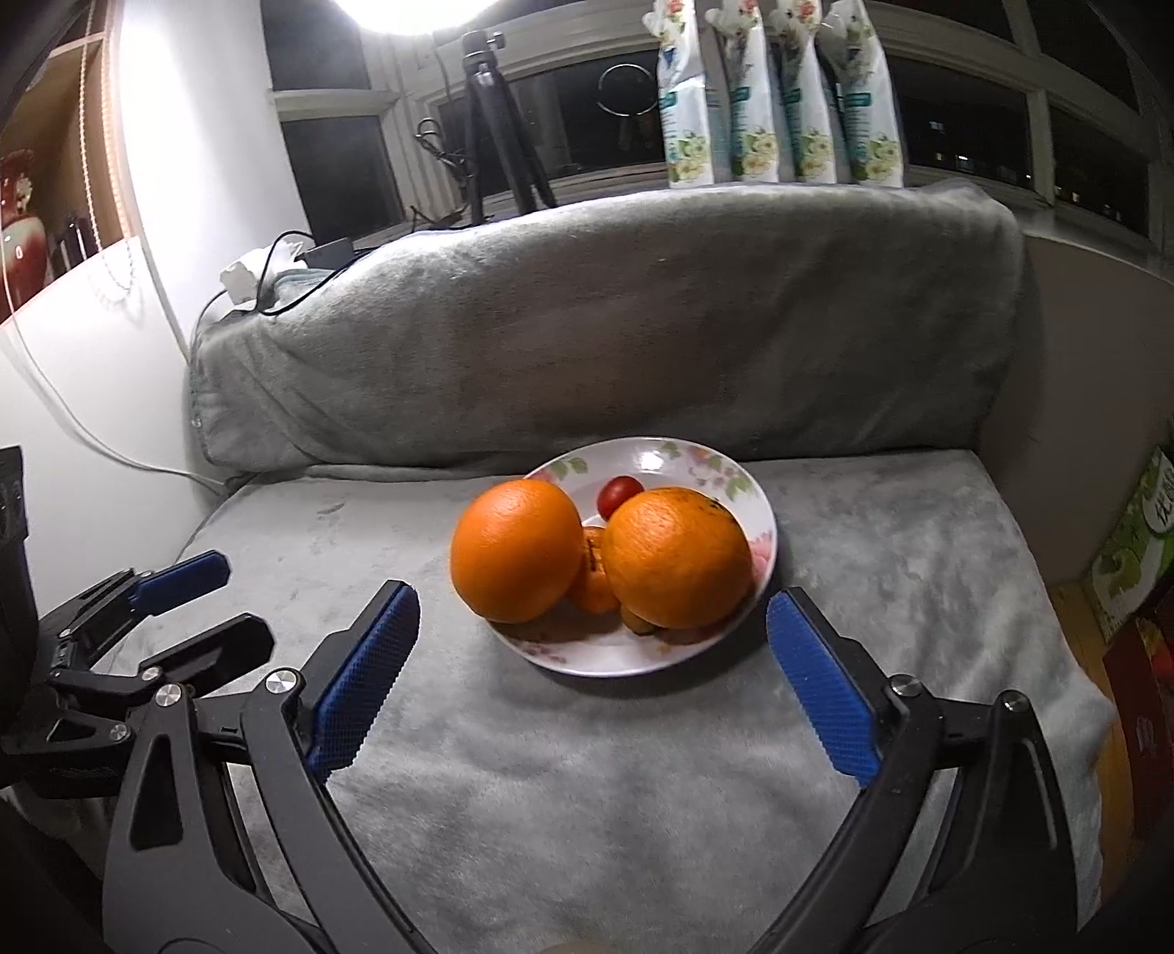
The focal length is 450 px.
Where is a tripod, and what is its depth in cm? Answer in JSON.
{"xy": [491, 100], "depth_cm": 29.6}
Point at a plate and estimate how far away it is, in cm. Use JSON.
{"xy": [569, 641], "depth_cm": 22.4}
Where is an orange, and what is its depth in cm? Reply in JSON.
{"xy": [515, 555], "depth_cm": 20.1}
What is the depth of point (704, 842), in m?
0.13
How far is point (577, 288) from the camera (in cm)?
27.1
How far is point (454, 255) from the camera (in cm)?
27.7
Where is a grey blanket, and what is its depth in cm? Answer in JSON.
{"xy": [760, 323], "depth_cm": 26.4}
